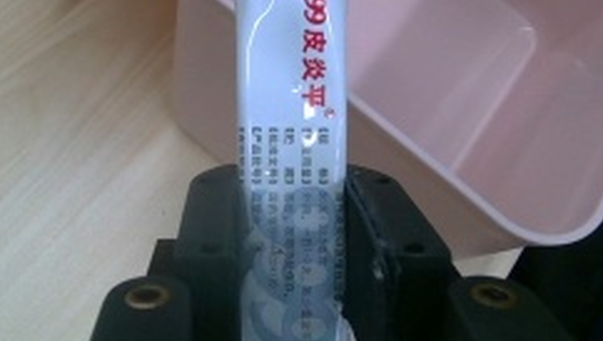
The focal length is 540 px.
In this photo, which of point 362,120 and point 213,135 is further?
point 213,135

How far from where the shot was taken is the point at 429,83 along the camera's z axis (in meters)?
0.329

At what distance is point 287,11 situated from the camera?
0.099 m

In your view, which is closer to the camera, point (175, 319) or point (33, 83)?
point (175, 319)

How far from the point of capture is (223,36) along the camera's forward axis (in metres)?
0.175

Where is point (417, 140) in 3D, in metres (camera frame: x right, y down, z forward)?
(0.064, -0.017, 0.316)

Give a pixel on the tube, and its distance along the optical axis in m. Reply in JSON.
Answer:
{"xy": [290, 187], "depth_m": 0.100}

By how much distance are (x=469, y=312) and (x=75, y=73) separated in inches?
9.82

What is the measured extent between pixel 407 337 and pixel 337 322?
0.022 metres

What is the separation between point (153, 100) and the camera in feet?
0.906

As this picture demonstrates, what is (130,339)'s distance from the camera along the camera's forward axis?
61mm

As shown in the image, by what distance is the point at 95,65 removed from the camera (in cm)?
27.2

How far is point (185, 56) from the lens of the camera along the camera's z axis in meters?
0.210

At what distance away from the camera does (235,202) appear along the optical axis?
93 millimetres

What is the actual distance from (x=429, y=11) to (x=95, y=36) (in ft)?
0.656

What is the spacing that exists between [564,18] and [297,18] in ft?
0.963

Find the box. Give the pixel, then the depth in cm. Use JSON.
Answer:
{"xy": [507, 38], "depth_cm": 35.4}

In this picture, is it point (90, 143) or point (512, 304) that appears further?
point (90, 143)

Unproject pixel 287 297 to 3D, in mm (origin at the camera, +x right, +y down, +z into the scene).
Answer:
(-3, 23, 99)
